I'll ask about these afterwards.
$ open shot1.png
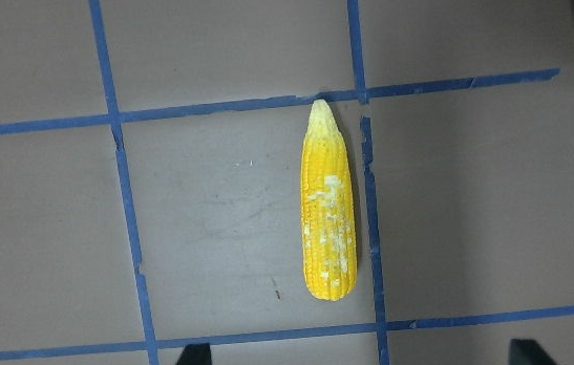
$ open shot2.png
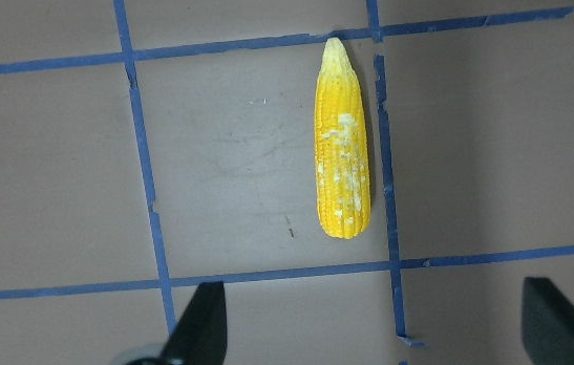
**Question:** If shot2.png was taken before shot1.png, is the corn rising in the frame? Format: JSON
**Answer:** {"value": "no"}

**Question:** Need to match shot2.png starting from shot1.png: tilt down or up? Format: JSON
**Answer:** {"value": "down"}

